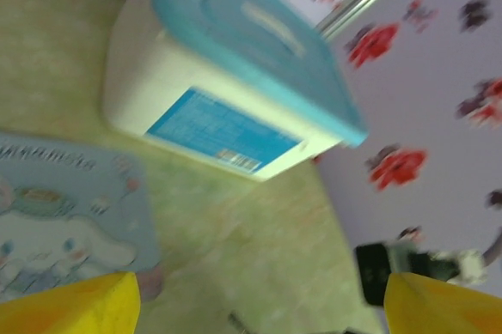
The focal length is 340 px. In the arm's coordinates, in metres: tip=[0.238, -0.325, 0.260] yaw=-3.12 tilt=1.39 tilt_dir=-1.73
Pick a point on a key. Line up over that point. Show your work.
Key: pixel (241, 329)
Going straight down, the gripper lands: below the image
Offset right in the image ≈ 0.203 m
Offset up in the image ≈ 0.097 m
Image right, in the arm's axes = (cos(yaw), sin(yaw)) = (cos(-3.12), sin(-3.12)) = (-1.000, -0.022)
Image up, in the arm's axes = (-sin(yaw), cos(yaw)) = (0.022, -1.000)
Move = offset right × image right + offset up × image up = 0.203 × (-1.000, -0.022) + 0.097 × (0.022, -1.000) = (-0.201, -0.101) m
Target = tip + move = (0.238, -0.325) + (-0.201, -0.101) = (0.037, -0.426) m
Length of the move = √((-0.201)² + (-0.101)²) = 0.225 m
Already lined up (within 0.02 m)? 0.225 ≥ 0.02, so no
